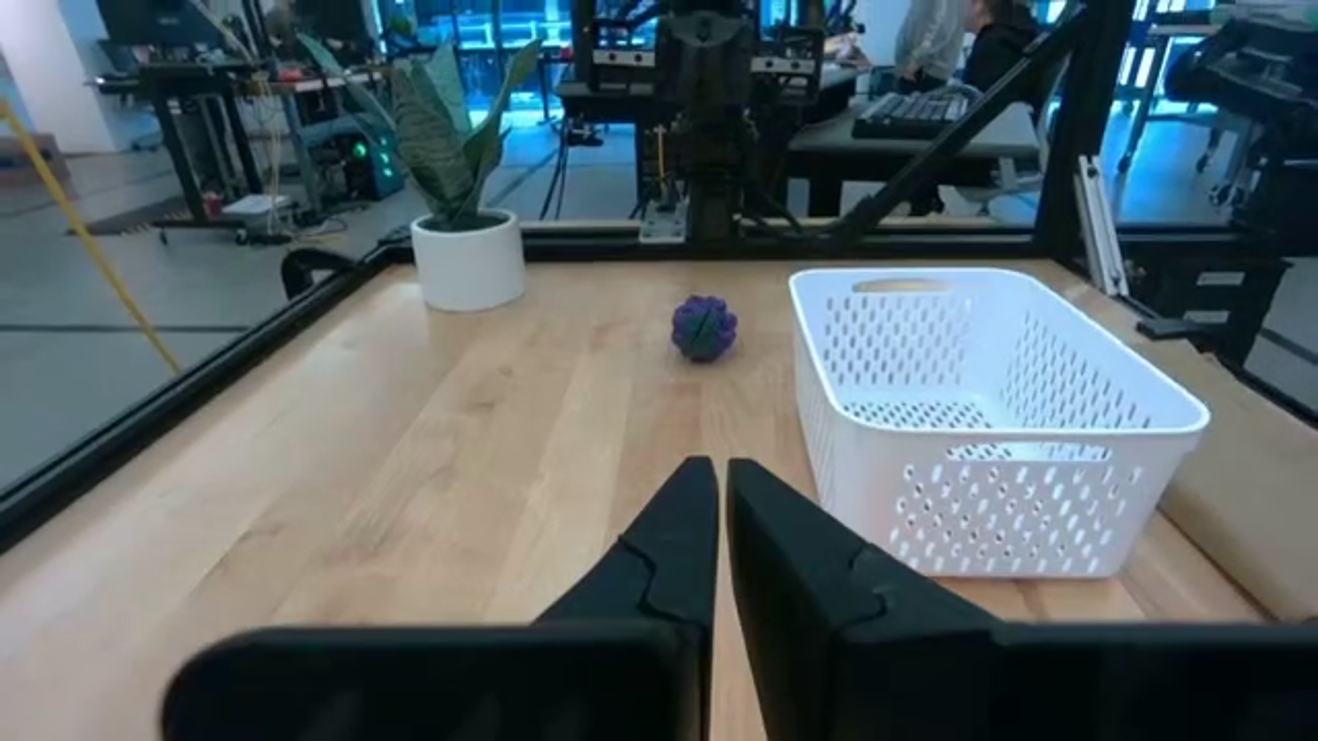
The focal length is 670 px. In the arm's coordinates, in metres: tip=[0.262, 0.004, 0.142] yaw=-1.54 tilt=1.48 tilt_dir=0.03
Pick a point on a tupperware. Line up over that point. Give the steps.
Tupperware: at (989, 412)
Going straight down, the gripper lands: below the image
Error right in the image ≈ 0.196 m
Error up in the image ≈ 0.288 m
Image right, in the arm's axes = (cos(yaw), sin(yaw)) = (cos(-1.54), sin(-1.54)) = (0.031, -1.000)
Image up, in the arm's axes = (-sin(yaw), cos(yaw)) = (1.000, 0.031)
Move = error right × image right + error up × image up = 0.196 × (0.031, -1.000) + 0.288 × (1.000, 0.031) = (0.294, -0.187) m
New position = tip + move = (0.262, 0.004) + (0.294, -0.187) = (0.556, -0.183) m
Length of the move = √(0.294² + (-0.187)²) = 0.348 m
Lined up already (within 0.02 m)? 0.348 ≥ 0.02, so no
